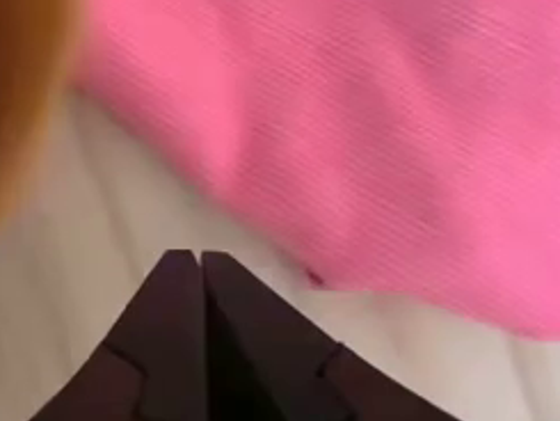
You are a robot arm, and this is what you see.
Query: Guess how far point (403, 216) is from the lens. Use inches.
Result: Roughly 8 in
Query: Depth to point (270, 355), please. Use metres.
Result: Roughly 0.08 m
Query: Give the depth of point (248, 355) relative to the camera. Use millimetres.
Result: Roughly 77 mm
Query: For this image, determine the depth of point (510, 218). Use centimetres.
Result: Roughly 19 cm
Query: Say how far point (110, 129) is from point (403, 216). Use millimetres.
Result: Roughly 78 mm
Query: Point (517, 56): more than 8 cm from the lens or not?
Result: Yes
